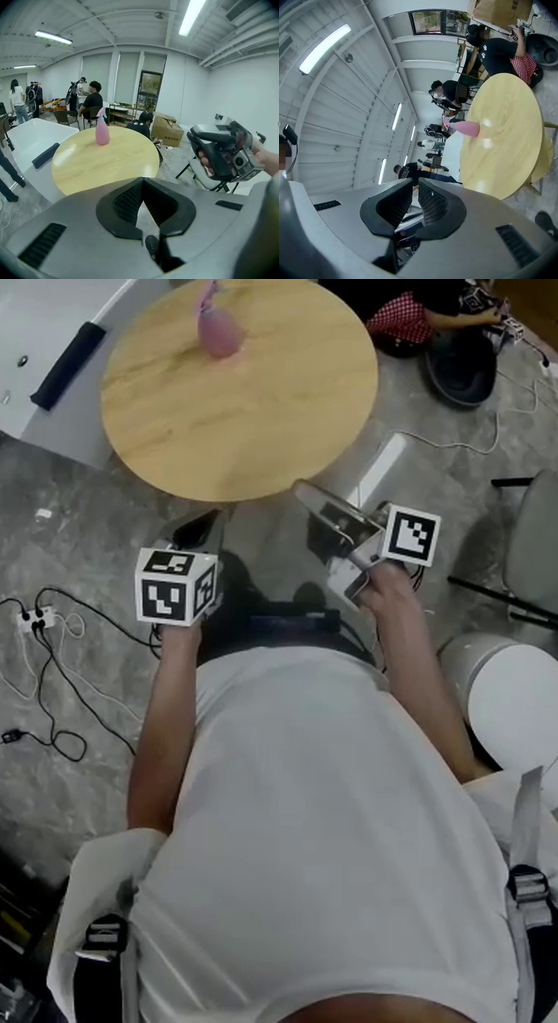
Measured point to point, the bottle at (467, 128) and pixel (347, 179) are 2.74 m apart.
Measured point to point, pixel (427, 92) and pixel (383, 104) are 2.30 m apart.
Measured point to point, pixel (340, 114) and pixel (358, 88) are 0.75 m apart.
Measured point to point, pixel (350, 119) and pixel (466, 107) are 3.27 m apart.
Pixel (350, 119) appears at a camera distance of 1.52 m.
Out of pixel (340, 114) and pixel (383, 104), the one further from the camera is pixel (383, 104).
The camera's distance to the bottle at (467, 128) comes out to 0.39 m.
